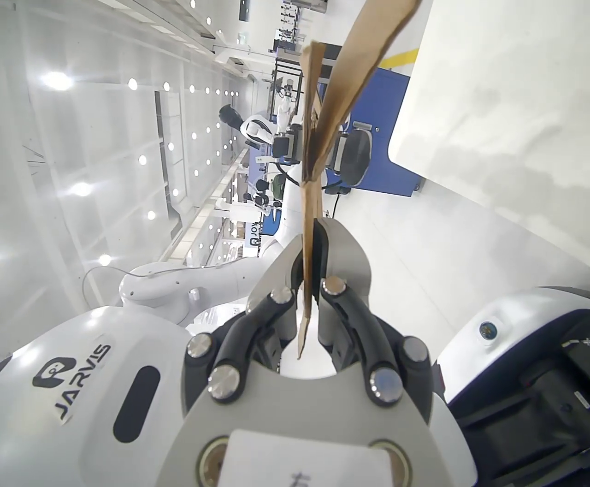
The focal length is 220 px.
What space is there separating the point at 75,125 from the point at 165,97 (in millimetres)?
2294

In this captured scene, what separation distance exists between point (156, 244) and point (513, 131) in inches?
224.46

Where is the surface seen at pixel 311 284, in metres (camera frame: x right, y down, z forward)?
(0.006, 0.026, 0.110)

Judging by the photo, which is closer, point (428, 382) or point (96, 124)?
point (428, 382)

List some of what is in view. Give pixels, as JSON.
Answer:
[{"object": "carton", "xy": [308, 208]}]

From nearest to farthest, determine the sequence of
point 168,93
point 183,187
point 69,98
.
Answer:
point 69,98, point 168,93, point 183,187

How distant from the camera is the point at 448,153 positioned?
1.320ft

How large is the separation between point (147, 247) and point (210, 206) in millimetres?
1957

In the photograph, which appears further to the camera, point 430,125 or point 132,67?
point 132,67

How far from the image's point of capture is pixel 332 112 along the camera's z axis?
0.081m

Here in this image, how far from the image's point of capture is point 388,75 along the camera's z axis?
1.039 m

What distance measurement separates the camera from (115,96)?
3.483m

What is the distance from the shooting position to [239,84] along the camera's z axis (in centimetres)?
691.5

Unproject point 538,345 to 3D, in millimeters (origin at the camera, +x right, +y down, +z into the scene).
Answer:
(573, 275, 491)

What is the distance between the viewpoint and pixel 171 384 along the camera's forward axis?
0.219 m

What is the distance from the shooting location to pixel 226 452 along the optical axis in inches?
1.76

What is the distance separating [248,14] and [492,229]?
7607 mm

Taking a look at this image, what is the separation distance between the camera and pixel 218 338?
7.6 centimetres
